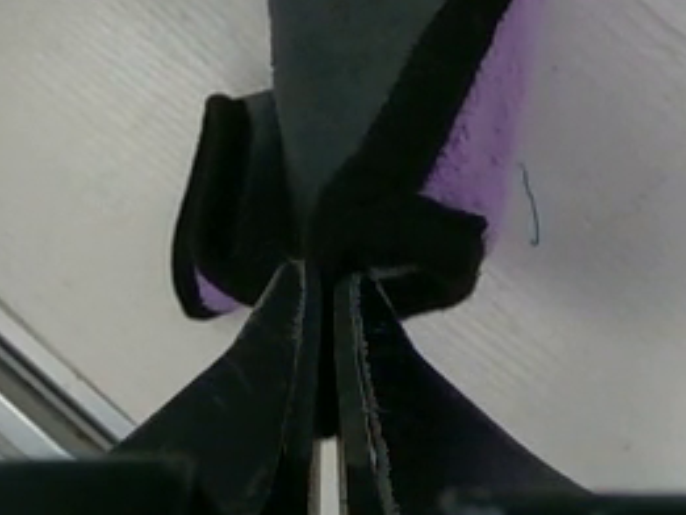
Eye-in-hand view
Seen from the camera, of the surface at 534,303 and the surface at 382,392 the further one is the surface at 534,303.
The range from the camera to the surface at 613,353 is 29.5 cm.
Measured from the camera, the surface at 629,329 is 29.3 cm away.
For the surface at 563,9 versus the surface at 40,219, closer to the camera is the surface at 563,9.
